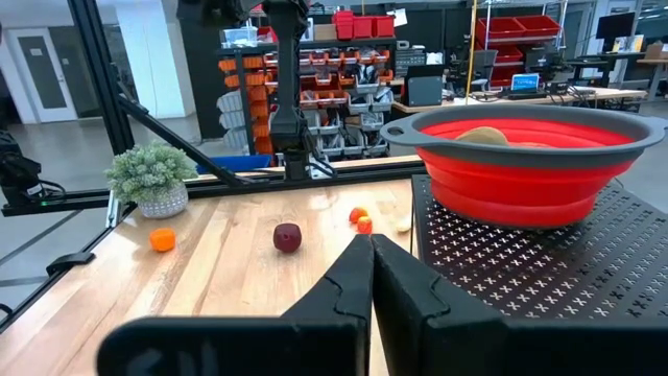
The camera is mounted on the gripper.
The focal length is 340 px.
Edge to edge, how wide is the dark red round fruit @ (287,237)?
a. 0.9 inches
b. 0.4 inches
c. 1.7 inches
c
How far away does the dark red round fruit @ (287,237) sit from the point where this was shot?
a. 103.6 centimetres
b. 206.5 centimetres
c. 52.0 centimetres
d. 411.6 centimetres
c
